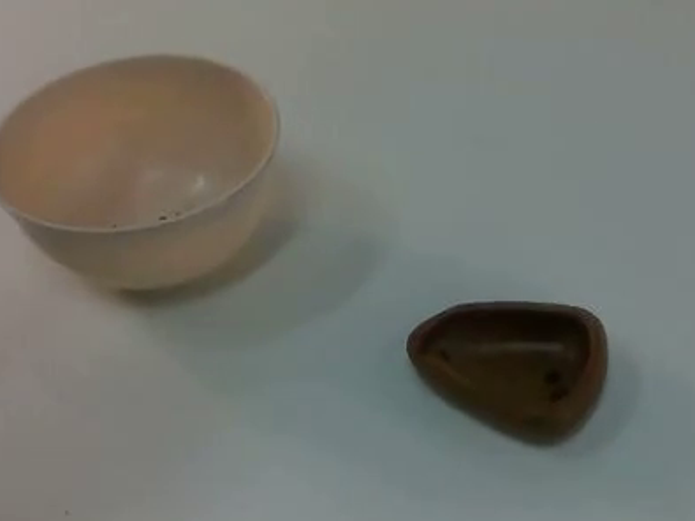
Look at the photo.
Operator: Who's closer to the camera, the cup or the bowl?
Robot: The cup
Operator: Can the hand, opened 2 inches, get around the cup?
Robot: Nope
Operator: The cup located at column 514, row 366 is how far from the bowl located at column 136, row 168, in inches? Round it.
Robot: 10 inches
